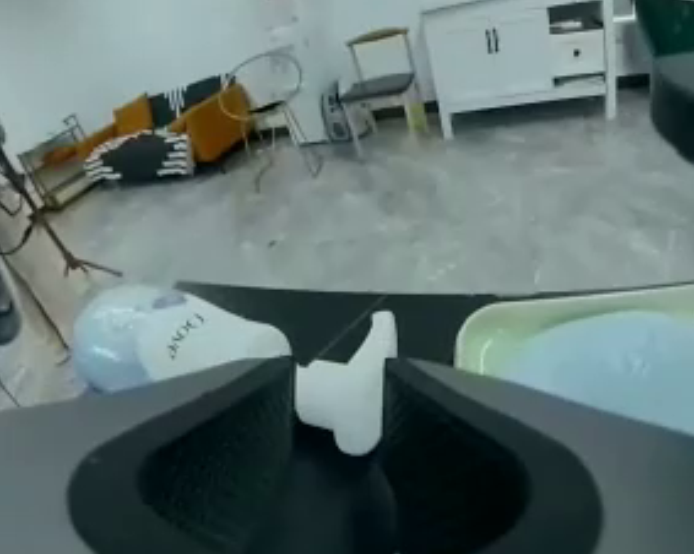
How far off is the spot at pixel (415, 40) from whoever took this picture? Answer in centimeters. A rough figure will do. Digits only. 209
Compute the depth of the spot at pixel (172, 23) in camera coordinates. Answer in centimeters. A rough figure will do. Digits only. 240
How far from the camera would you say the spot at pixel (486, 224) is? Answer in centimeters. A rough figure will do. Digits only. 141
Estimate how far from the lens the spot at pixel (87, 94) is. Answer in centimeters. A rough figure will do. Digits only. 315
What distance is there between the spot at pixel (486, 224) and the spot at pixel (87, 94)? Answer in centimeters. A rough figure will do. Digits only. 410
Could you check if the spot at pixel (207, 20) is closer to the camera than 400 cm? Yes
